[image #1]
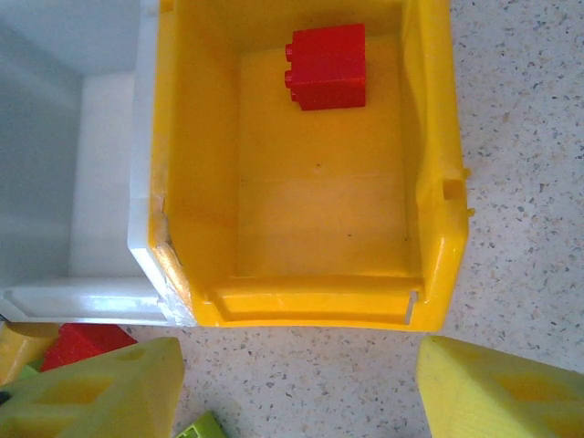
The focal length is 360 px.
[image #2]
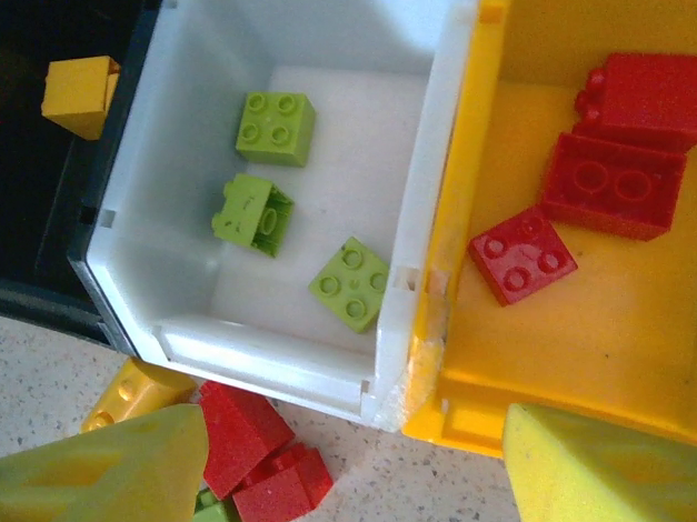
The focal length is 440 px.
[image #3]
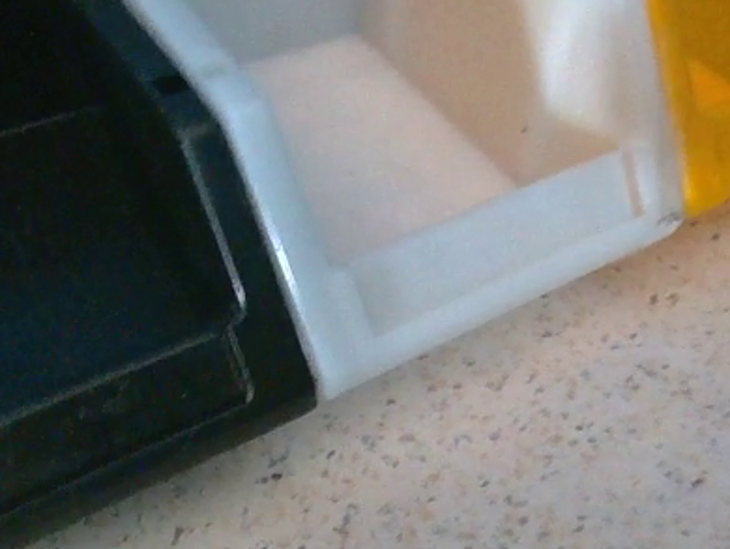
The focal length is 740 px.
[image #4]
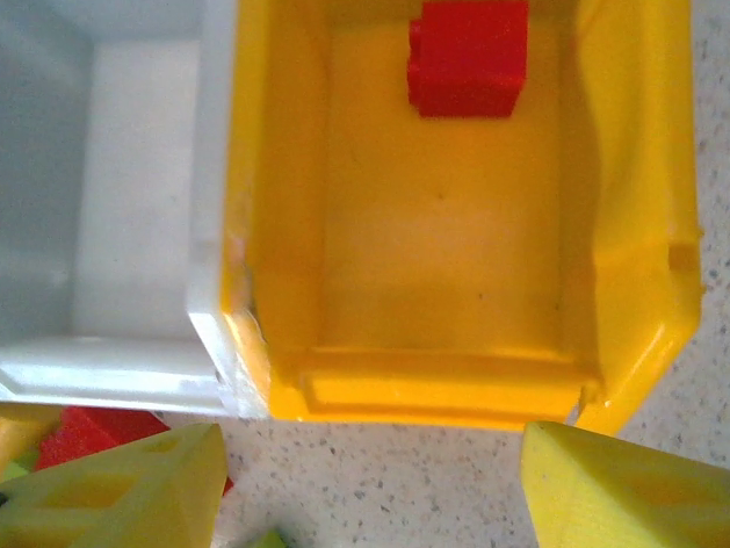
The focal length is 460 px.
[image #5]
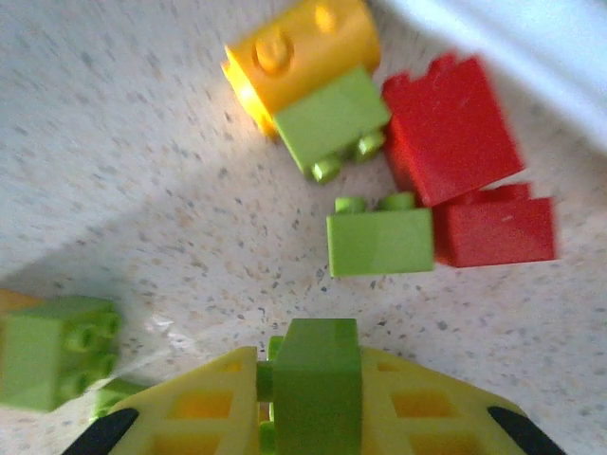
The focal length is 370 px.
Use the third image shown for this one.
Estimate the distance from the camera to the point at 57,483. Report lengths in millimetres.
It's about 149 mm away.
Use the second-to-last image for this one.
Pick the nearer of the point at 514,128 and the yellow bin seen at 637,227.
The nearer one is the yellow bin seen at 637,227.
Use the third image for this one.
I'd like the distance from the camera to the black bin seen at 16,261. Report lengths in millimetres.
I'd say 233 mm.
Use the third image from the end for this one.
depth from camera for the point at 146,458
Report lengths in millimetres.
Roughly 157 mm from the viewpoint.
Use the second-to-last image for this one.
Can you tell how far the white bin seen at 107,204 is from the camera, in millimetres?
It's 215 mm away.
